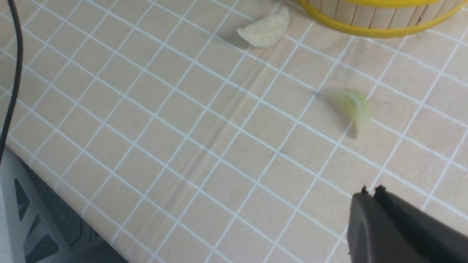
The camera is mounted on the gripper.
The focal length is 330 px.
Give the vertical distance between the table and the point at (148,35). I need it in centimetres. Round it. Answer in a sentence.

Its height is 0 centimetres.

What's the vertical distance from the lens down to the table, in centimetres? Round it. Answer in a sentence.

The camera is at 34 centimetres.

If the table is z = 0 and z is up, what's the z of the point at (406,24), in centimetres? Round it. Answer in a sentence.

It's 2 centimetres up.

